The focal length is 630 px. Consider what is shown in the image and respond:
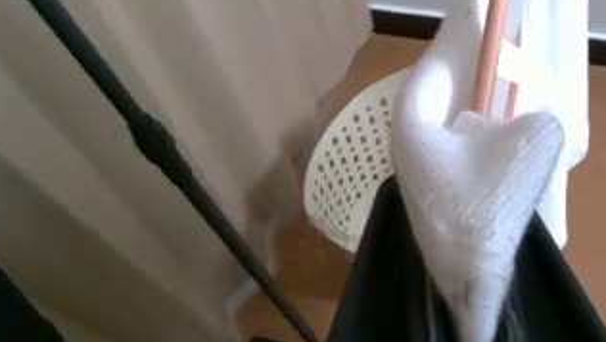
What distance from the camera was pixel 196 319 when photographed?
3.913 feet

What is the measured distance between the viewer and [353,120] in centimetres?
129.7

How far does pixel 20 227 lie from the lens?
83.5cm

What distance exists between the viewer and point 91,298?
967 millimetres

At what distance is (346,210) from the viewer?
1279 mm

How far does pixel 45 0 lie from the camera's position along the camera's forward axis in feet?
1.745
